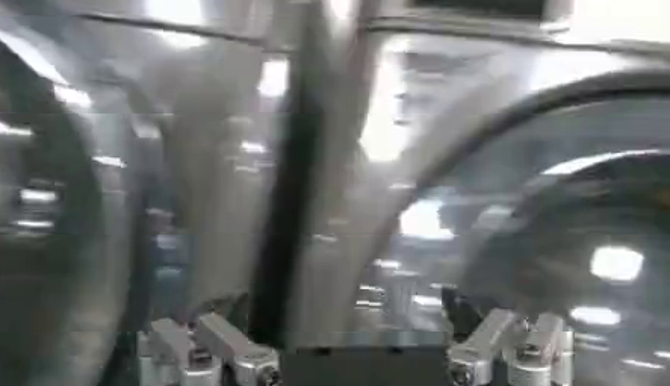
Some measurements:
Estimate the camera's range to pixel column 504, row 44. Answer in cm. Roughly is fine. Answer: About 50 centimetres.
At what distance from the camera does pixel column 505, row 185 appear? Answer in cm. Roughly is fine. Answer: About 50 centimetres.
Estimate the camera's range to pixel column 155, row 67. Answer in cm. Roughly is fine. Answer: About 56 centimetres.
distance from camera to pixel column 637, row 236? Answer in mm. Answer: About 501 millimetres.
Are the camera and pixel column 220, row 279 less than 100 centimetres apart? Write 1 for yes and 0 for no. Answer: 1
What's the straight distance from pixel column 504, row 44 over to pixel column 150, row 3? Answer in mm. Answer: About 399 millimetres.
